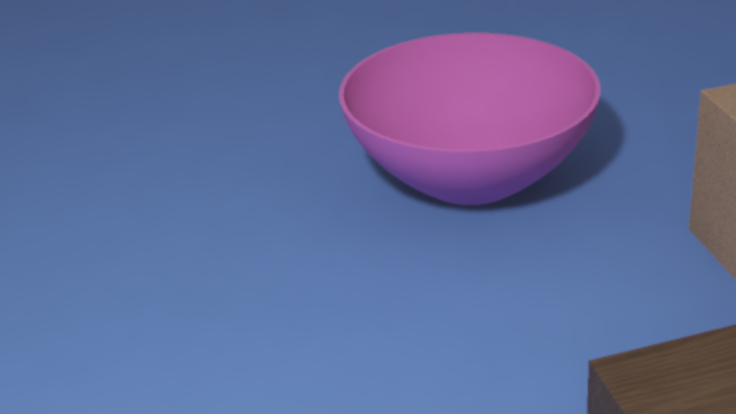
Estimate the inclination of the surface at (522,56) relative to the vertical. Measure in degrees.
19
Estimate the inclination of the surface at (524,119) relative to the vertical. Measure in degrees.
43
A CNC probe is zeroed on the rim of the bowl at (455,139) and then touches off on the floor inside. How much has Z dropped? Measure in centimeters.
7
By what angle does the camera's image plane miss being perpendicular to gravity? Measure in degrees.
58
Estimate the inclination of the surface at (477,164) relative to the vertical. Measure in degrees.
16
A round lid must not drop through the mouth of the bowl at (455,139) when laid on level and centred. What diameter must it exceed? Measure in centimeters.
18
